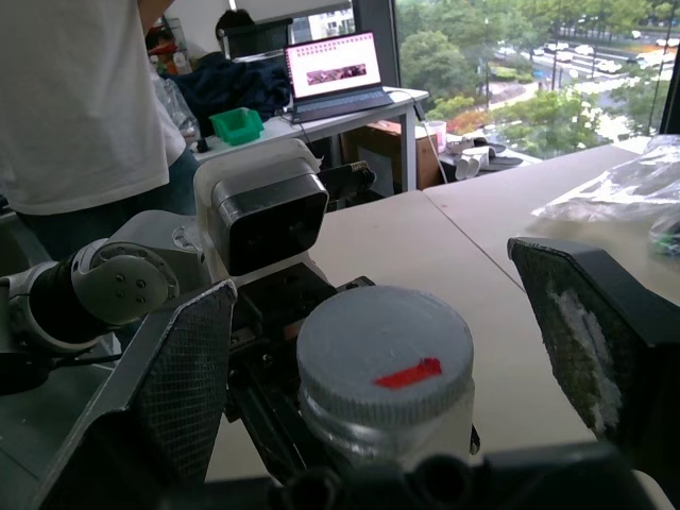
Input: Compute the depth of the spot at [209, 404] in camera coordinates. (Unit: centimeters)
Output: About 8.3 cm from the camera.
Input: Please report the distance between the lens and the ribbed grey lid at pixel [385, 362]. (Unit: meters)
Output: That's 0.084 m.
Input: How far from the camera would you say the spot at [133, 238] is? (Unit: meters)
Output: Around 0.243 m.
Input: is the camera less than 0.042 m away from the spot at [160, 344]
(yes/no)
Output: no
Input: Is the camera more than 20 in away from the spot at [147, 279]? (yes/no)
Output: no
